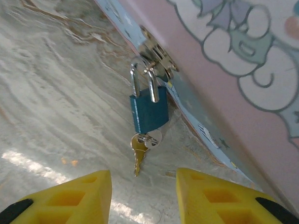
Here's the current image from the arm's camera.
Looking down the gripper's axis, how far ahead of the tips is the padlock seen at (x=149, y=111)? [meters] Answer in JSON.
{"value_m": 0.041}

Estimate the sideways and vertical offset of the padlock seen at (x=149, y=111) from the gripper's line of sight. [meters] Answer in JSON. Positive means right and up.
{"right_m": 0.004, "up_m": 0.015}

Where is the tin seen at (x=240, y=86) left-right relative to the gripper fingers, and how far? [meters] Answer in JSON. Count right as positive.
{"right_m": 0.030}

